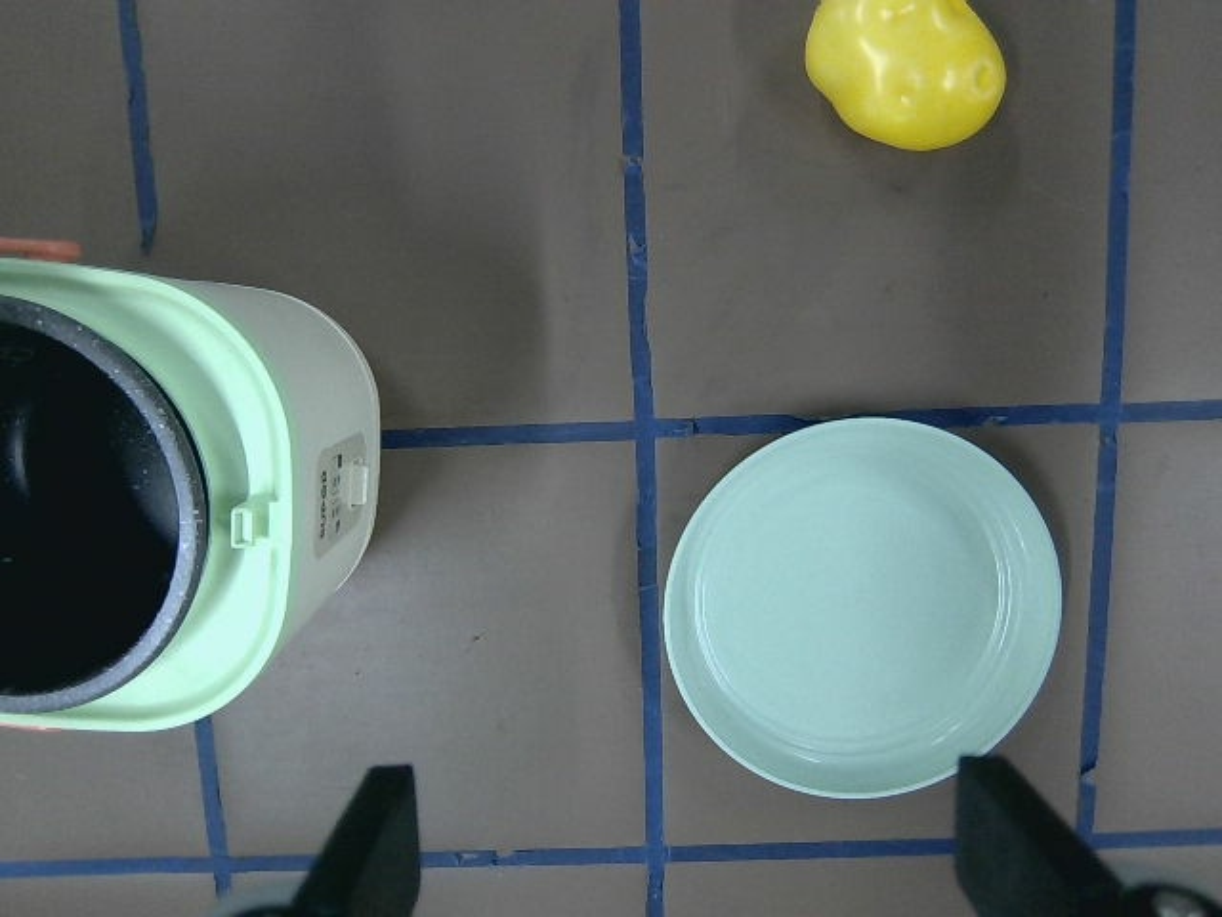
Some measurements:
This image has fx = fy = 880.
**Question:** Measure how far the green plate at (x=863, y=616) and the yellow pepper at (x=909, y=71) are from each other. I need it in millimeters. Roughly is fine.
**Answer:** 265mm

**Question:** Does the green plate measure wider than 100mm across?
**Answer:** yes

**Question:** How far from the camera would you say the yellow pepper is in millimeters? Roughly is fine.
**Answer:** 383mm

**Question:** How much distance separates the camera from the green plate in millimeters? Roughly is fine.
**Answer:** 465mm

